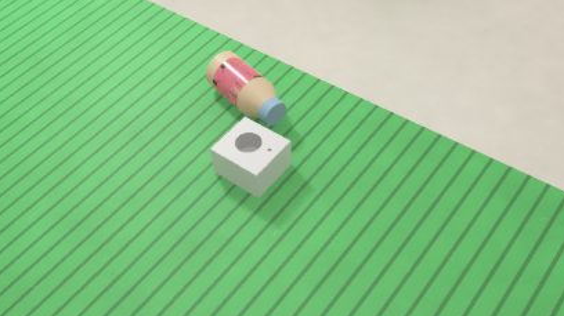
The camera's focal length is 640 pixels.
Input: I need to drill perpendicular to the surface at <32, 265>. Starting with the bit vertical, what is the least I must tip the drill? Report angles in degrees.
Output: 0°
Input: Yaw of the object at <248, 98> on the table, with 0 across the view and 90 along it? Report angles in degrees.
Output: 51°
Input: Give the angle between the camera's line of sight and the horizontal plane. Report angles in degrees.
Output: 49°
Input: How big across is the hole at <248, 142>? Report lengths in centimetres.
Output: 2.9 cm
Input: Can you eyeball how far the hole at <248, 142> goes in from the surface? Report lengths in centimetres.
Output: 2.3 cm
